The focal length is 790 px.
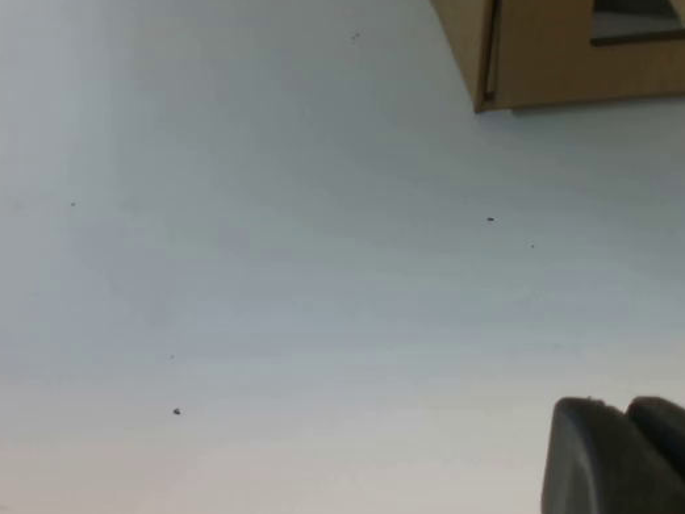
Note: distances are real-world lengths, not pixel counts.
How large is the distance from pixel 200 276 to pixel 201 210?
0.033 m

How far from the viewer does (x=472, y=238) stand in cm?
28.3

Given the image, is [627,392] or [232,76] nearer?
[627,392]

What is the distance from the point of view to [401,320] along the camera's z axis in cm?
26.0

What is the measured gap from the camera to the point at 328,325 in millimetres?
260

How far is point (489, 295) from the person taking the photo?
266mm

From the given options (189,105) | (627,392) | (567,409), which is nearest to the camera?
(567,409)

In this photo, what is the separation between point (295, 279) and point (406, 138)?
0.274 feet

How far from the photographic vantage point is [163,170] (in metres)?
0.315

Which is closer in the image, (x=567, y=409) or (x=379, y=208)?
(x=567, y=409)

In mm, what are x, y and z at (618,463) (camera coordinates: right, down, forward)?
(32, 24, 93)

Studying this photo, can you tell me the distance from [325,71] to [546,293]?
0.150m

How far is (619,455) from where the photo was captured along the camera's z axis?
0.311 ft

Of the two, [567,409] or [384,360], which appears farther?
[384,360]

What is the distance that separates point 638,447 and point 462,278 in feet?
0.573

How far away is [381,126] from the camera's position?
32.7cm

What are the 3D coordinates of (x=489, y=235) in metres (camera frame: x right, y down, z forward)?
(0.052, -0.007, 0.284)

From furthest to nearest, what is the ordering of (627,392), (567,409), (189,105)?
(189,105) > (627,392) > (567,409)

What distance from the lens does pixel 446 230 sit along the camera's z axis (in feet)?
0.939

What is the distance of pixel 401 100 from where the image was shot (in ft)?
1.109

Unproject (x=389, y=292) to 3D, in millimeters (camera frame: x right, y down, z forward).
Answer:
(16, 12, 268)

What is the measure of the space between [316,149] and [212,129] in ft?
0.151

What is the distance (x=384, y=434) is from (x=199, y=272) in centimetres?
9.1
